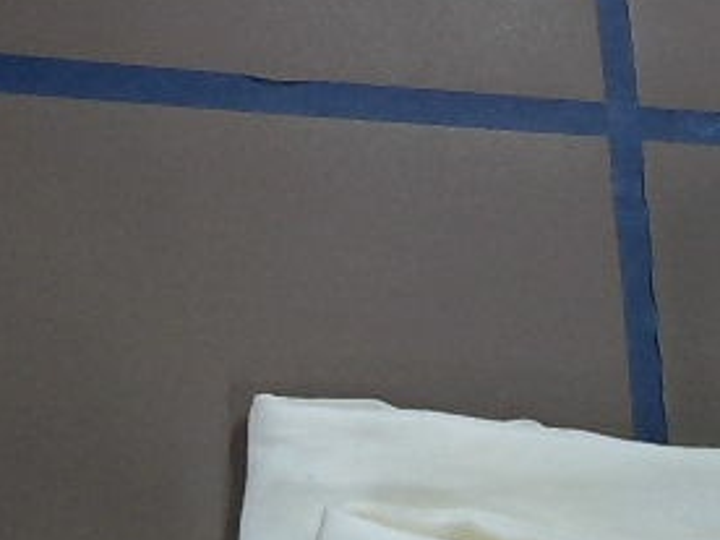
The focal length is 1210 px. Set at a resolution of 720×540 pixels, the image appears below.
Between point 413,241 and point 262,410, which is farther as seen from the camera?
point 413,241

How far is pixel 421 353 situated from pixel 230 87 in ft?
0.264

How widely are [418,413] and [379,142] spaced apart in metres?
0.070

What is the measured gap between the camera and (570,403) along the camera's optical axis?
0.300 metres

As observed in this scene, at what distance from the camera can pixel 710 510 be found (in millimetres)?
290

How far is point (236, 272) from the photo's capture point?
0.946ft

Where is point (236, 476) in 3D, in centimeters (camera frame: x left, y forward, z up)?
(2.8, 27.6, -4.7)

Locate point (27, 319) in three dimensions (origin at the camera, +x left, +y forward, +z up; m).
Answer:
(0.074, 0.274, -0.011)

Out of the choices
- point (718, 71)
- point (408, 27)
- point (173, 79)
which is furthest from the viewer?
point (718, 71)

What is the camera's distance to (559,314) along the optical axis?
0.306 m

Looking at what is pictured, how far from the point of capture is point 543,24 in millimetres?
327

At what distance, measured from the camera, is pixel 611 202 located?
0.318 meters

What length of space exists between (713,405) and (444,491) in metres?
0.079

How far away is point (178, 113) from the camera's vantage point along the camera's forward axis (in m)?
0.295

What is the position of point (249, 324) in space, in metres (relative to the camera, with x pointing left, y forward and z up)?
(0.026, 0.286, -0.013)

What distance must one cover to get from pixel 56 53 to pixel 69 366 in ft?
0.248

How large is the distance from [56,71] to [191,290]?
0.062 m

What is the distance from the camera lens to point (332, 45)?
30.9 centimetres

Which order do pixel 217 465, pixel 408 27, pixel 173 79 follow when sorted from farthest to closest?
pixel 408 27 > pixel 173 79 > pixel 217 465

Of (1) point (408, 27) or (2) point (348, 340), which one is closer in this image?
(2) point (348, 340)

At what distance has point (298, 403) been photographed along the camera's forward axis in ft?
0.921

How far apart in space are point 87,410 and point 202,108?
0.256 feet

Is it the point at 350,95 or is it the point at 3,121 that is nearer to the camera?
the point at 3,121
